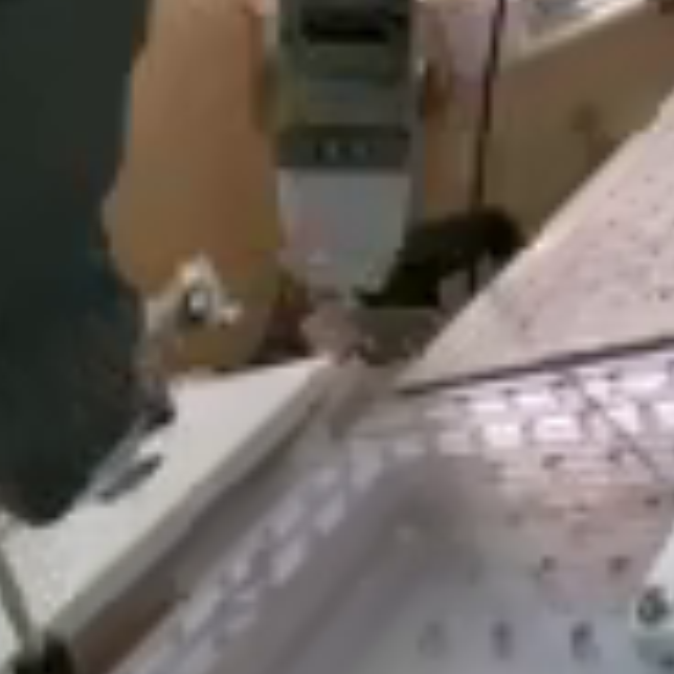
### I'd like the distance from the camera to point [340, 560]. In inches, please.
14.1

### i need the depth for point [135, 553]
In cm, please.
70.7

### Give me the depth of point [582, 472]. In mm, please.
320

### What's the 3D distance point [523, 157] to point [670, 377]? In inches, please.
105.5

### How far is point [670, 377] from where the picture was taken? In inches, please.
13.6

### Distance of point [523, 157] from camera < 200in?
yep

